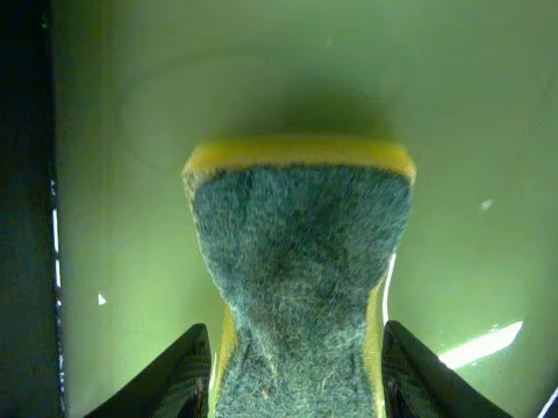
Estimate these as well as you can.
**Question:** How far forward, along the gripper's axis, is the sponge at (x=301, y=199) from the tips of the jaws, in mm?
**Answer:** 5 millimetres

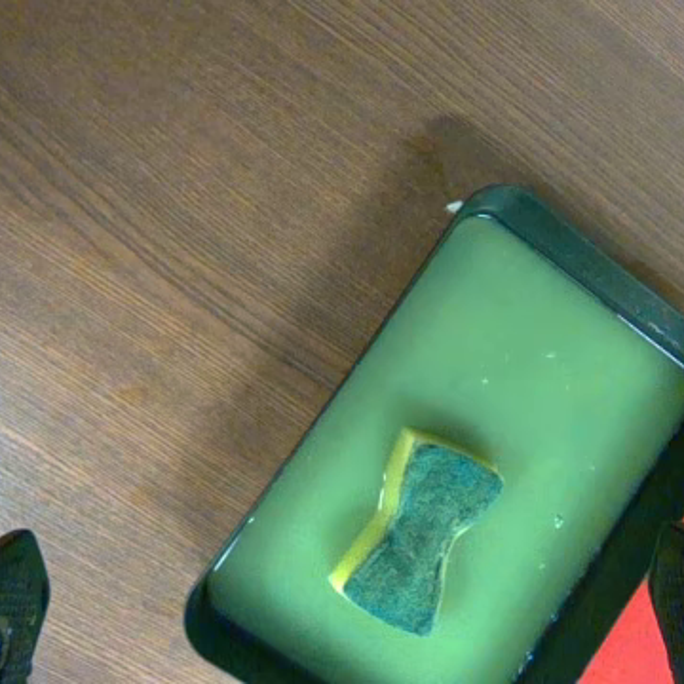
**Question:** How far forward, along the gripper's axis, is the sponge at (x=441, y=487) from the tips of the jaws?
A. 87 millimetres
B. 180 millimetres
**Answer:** B.

